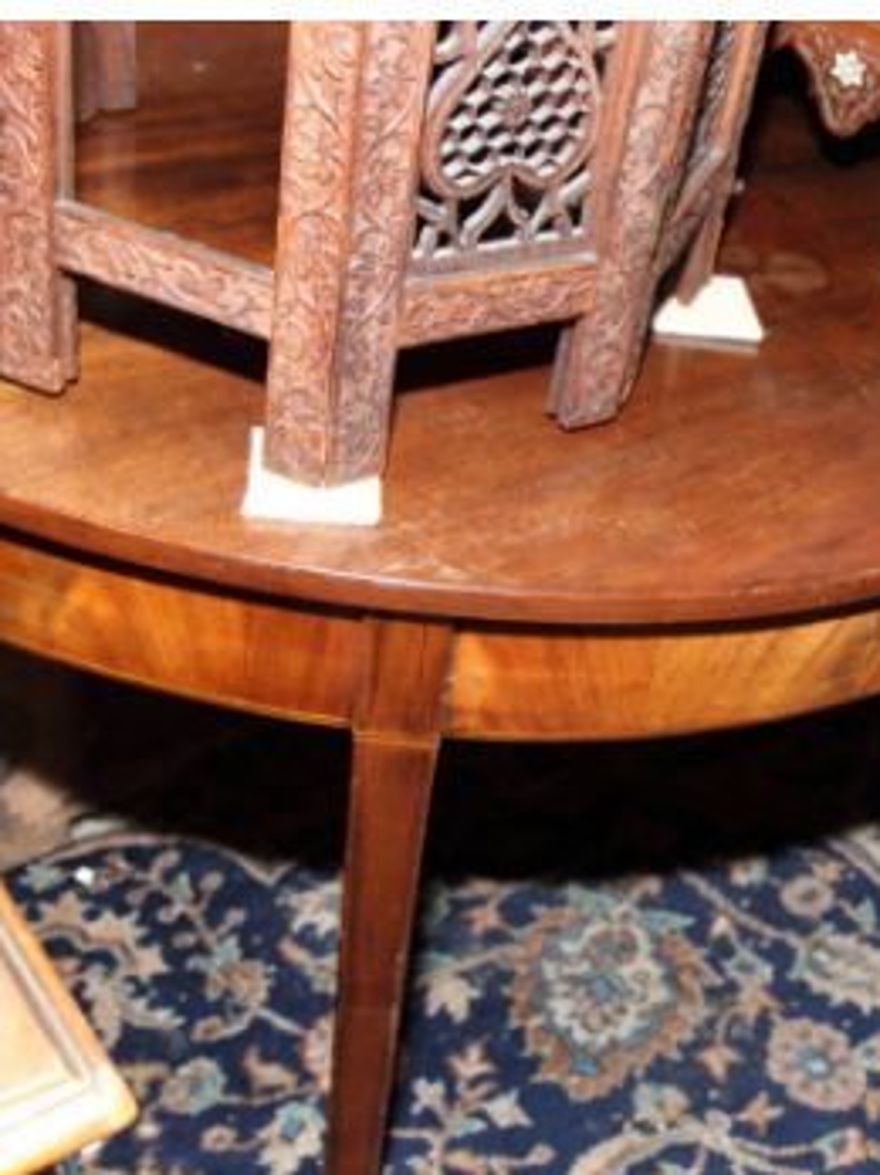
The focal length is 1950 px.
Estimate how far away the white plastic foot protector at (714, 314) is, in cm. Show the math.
Edges: (653, 319), (764, 331)
Actual size ~ 6.0 cm
Size in the image = sqrt((764 - 653)**2 + (331 - 319)**2) = 112 px
Depth = focal length * actual size / size in the image = 1950 * 6.0 / 112 = 104.5 cm
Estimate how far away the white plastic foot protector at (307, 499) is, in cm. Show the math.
Edges: (246, 472), (382, 488)
Actual size ~ 6.1 cm
Size in the image = sqrt((382 - 246)**2 + (488 - 472)**2) = 137 px
Depth = focal length * actual size / size in the image = 1950 * 6.1 / 137 = 86.8 cm
